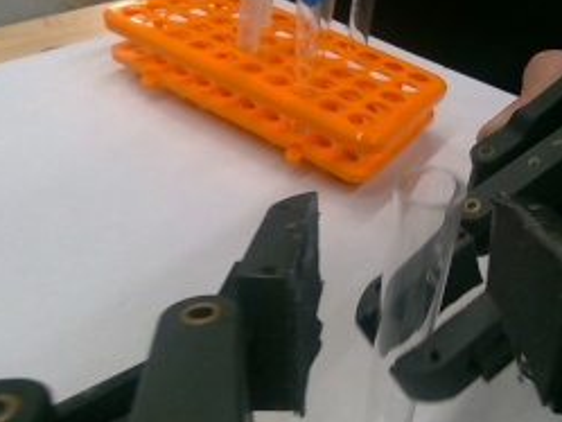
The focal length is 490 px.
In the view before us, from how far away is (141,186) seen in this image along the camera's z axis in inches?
12.68

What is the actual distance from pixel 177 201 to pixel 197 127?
8.3 cm

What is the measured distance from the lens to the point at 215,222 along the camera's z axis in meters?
0.303

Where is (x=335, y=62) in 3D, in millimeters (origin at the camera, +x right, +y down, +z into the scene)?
(41, -112, 368)

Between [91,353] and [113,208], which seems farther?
[113,208]

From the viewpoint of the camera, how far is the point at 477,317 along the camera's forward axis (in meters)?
0.117

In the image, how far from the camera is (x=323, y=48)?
0.387m

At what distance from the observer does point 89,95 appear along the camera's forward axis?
15.51 inches

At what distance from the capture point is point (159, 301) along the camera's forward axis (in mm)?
257

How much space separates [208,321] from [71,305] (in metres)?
0.203

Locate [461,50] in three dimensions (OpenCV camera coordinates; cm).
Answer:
(38.8, -34.6, 101.7)

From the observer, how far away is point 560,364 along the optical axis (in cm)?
7.0

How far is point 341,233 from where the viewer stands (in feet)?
0.992

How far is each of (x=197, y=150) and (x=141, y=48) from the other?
0.371ft

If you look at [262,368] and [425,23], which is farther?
[425,23]

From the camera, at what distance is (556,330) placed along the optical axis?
7.0cm

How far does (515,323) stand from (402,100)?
0.903ft

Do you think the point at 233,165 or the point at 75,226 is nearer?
the point at 75,226

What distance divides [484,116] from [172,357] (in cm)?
42.2

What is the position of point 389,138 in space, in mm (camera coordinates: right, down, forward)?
(70, -46, 309)

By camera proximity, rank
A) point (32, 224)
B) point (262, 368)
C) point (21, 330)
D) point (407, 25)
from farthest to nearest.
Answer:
point (407, 25) > point (32, 224) > point (21, 330) > point (262, 368)

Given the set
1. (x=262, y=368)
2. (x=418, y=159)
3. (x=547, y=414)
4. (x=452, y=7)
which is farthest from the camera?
(x=452, y=7)

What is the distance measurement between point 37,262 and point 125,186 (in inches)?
2.81
